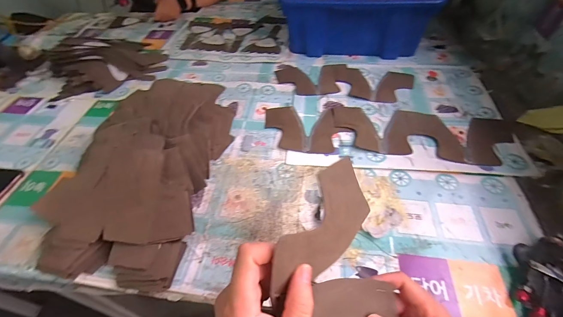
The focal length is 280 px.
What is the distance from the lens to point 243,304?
0.210m

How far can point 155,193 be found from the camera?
42.5 centimetres

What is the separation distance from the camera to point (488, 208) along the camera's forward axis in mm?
453

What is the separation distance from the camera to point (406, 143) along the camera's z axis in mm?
561

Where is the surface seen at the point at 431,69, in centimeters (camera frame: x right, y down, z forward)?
(39.4, -23.3, 72.5)

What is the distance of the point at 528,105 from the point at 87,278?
888 millimetres

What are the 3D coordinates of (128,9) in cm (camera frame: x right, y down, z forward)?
(-73.3, -71.0, 131.9)

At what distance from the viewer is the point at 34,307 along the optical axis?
1036 mm

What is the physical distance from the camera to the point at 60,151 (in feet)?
1.982

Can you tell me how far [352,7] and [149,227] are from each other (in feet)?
2.214

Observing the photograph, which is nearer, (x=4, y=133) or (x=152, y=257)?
(x=152, y=257)

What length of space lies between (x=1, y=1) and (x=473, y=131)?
2.496 metres

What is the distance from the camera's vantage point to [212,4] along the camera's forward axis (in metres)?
1.138

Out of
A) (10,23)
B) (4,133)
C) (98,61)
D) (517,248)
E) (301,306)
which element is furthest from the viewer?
(10,23)

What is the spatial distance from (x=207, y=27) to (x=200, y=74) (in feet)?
0.943

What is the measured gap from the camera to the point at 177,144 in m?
0.455

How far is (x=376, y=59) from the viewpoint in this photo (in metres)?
0.793

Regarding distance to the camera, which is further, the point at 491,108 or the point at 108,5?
the point at 108,5

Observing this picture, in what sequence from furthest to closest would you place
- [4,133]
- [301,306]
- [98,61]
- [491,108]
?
1. [98,61]
2. [4,133]
3. [491,108]
4. [301,306]

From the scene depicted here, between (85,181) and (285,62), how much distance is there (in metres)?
0.580

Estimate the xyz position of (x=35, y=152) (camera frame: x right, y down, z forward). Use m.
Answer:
(-0.535, -0.013, 0.602)

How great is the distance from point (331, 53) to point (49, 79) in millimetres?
818
